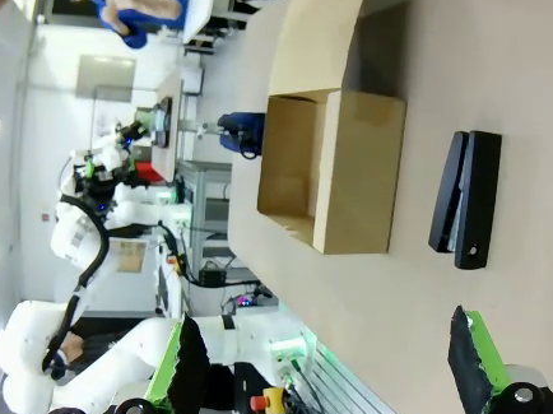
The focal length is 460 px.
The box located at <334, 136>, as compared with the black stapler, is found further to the left in the image.
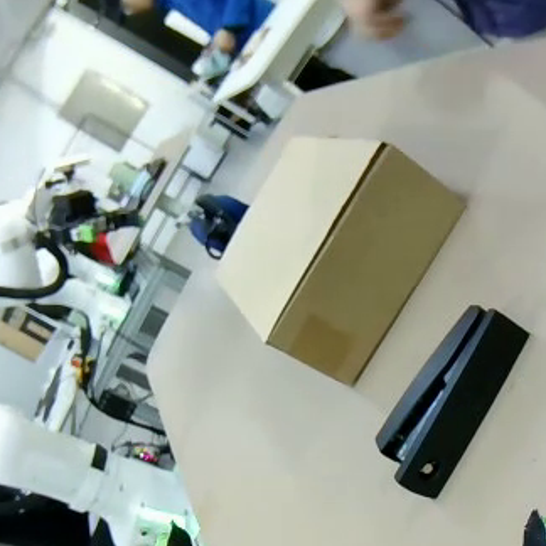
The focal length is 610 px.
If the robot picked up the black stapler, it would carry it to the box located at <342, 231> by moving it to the left in the frame.
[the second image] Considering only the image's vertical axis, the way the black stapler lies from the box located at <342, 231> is down.
